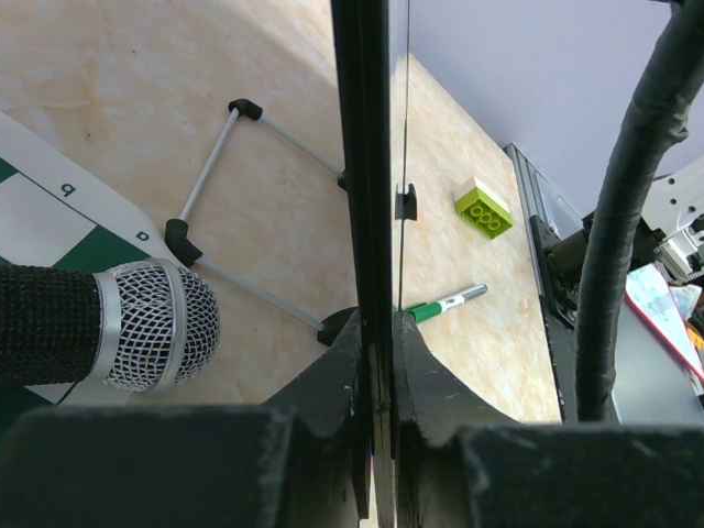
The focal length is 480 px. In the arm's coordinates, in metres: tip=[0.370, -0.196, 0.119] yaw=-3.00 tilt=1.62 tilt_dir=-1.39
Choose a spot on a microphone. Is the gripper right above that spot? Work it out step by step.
Microphone: pixel (10, 325)
Where the gripper would land: (225, 435)
Gap right in the image ≈ -0.089 m
Gap up in the image ≈ -0.008 m, ignoring height (the point only appears above the landing spot because of the viewpoint)
Image right, in the arm's axes = (cos(yaw), sin(yaw)) = (cos(-3.00), sin(-3.00)) = (-0.990, -0.141)
Image up, in the arm's axes = (-sin(yaw), cos(yaw)) = (0.141, -0.990)
Move = gap right × image right + gap up × image up = -0.089 × (-0.990, -0.141) + (-0.008) × (0.141, -0.990) = (0.087, 0.020) m
New position = tip + move = (0.370, -0.196) + (0.087, 0.020) = (0.457, -0.176) m
Length of the move = √(0.087² + 0.020²) = 0.089 m
Lined up (within 0.02 m)? 0.089 ≥ 0.02, so no
